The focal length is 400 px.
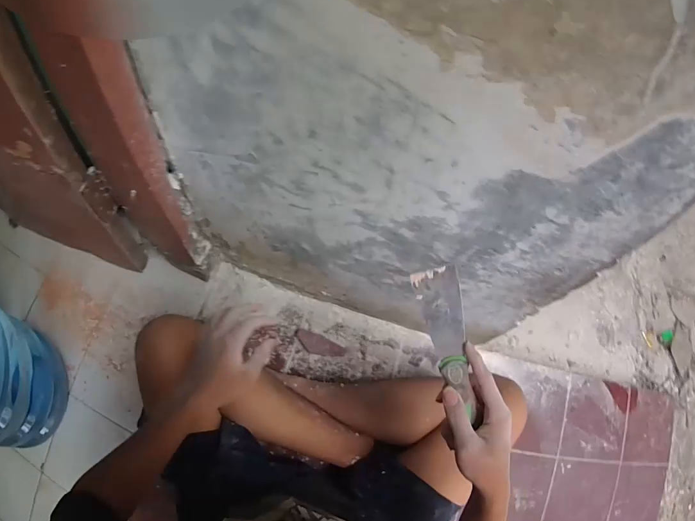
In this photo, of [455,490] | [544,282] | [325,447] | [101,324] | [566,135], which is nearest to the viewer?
[566,135]

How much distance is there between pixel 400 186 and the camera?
38.9cm

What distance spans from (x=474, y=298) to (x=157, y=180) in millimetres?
472

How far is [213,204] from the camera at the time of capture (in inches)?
22.43

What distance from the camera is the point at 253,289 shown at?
0.79 metres

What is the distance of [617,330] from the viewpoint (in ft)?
2.78

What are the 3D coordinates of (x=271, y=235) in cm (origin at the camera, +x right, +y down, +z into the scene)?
(-11.7, -3.8, 60.3)

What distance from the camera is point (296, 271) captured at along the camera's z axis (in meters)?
0.69

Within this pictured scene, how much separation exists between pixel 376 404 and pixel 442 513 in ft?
0.69

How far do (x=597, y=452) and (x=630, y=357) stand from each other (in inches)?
10.99

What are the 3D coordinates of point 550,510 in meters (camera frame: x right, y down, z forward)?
(0.430, 0.550, 0.642)

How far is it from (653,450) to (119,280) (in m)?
1.33

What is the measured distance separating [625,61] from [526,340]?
748mm

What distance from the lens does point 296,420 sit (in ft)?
1.89

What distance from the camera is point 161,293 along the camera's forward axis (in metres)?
0.75

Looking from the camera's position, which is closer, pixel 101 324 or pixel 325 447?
pixel 325 447

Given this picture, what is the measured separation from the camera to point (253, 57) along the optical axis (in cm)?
29.8

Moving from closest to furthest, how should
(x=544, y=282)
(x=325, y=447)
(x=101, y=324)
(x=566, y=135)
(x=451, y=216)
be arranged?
(x=566, y=135) → (x=451, y=216) → (x=544, y=282) → (x=325, y=447) → (x=101, y=324)

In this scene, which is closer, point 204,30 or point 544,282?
point 204,30

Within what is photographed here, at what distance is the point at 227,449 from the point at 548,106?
22.53 inches

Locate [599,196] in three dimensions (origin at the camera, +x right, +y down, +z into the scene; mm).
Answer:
(226, -54, 299)

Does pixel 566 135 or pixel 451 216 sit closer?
pixel 566 135

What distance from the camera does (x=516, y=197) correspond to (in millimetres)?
344
